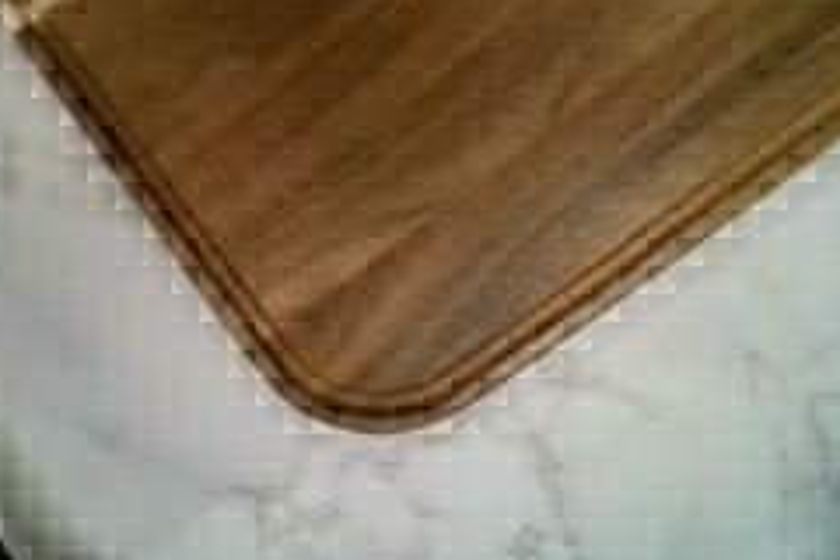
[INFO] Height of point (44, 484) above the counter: 0 centimeters
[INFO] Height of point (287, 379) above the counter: 2 centimeters
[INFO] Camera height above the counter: 42 centimeters
